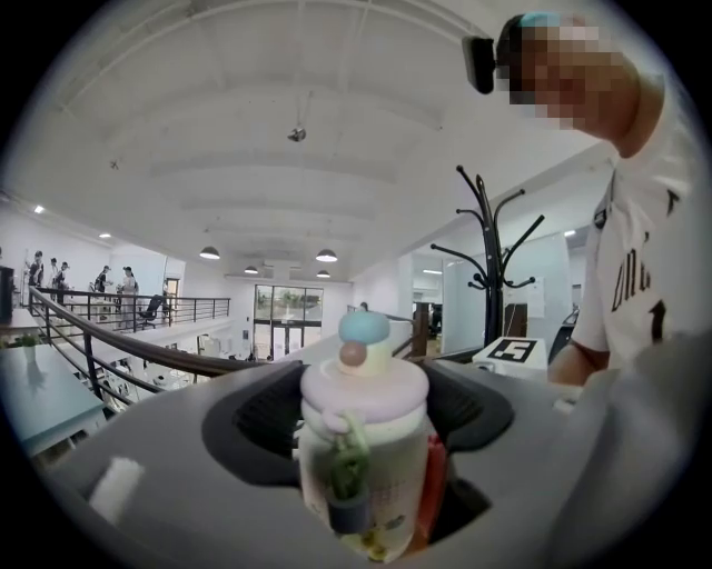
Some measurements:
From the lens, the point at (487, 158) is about 106.6 centimetres away.
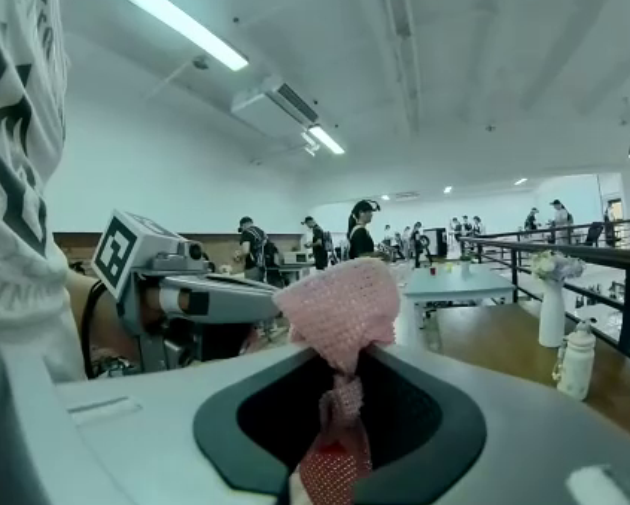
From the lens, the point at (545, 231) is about 290.6 centimetres away.
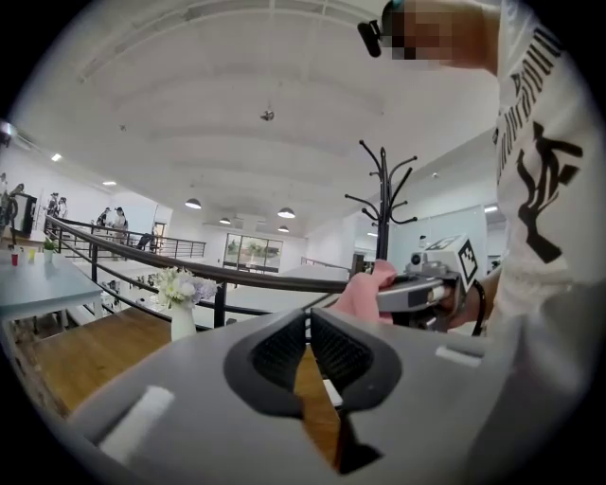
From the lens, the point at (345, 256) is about 329.9 centimetres away.
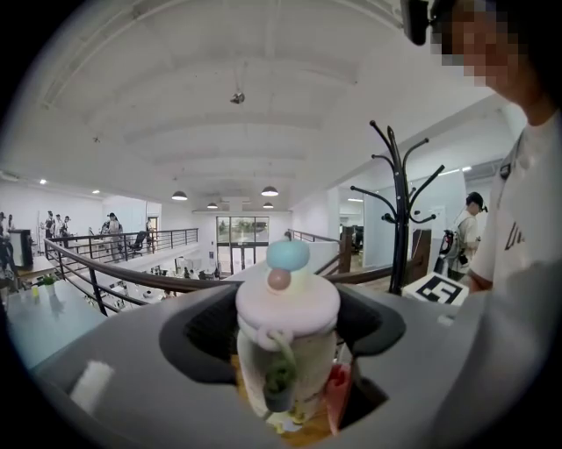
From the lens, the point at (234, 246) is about 631.2 centimetres away.
